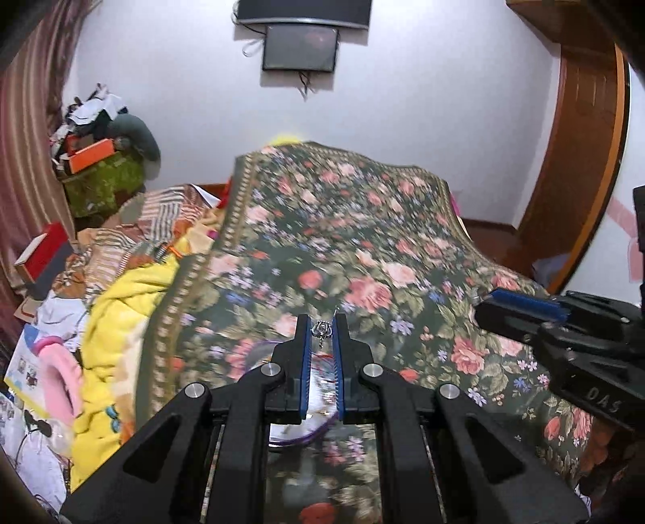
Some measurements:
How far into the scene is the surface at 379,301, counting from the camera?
The surface at 379,301 sits about 296 millimeters away.
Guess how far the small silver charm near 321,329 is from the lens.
126 millimeters from the camera.
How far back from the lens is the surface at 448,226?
Somewhere near 735 millimeters.
